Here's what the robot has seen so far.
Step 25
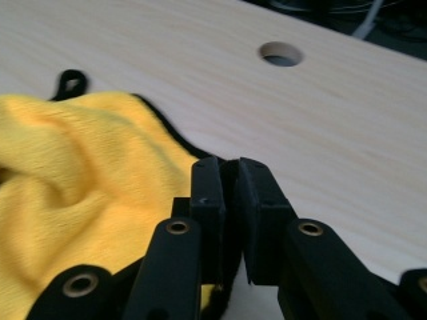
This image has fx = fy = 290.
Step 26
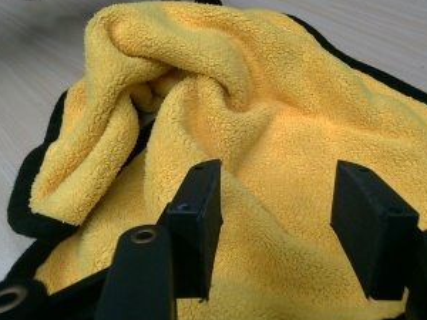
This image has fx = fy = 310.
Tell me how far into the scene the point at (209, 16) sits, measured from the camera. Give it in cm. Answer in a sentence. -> The point at (209, 16) sits 19.5 cm from the camera.
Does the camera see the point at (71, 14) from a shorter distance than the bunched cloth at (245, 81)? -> no
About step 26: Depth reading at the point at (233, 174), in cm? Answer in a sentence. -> The camera is separated from the point at (233, 174) by 17.6 cm.
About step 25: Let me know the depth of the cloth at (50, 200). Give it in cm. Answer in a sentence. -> The distance between the lens and the cloth at (50, 200) is 17.1 cm.
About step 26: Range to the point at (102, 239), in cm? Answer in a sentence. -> The depth of the point at (102, 239) is 15.7 cm.
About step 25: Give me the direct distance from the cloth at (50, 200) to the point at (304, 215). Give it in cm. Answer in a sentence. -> The real-world distance between the cloth at (50, 200) and the point at (304, 215) is approximately 16.7 cm.
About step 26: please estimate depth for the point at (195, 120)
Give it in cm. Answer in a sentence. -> The z-distance from the camera to the point at (195, 120) is 17.3 cm.
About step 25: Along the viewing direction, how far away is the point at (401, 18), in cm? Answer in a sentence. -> The depth of the point at (401, 18) is 174.5 cm.
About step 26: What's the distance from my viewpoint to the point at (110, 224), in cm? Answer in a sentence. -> In camera coordinates, the point at (110, 224) has a depth of 16.4 cm.
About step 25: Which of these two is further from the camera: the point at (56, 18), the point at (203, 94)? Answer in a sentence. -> Between the point at (56, 18) and the point at (203, 94), the one lying at greater depth is the point at (56, 18).
